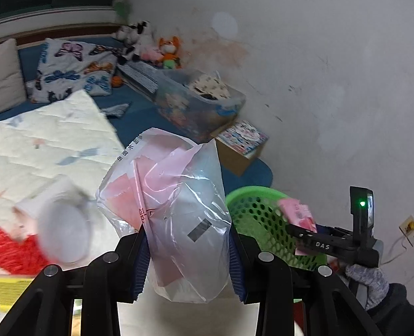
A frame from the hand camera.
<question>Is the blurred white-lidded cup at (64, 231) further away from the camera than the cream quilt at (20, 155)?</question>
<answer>nope</answer>
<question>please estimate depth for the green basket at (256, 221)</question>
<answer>Estimated at 48.9 centimetres.</answer>
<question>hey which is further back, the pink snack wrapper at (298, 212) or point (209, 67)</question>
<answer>Farther: point (209, 67)</answer>
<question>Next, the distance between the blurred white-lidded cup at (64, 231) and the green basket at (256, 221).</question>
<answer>42.3 centimetres</answer>
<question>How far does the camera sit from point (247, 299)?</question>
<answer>6.8 centimetres, roughly.</answer>
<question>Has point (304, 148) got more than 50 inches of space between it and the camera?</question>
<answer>nope</answer>
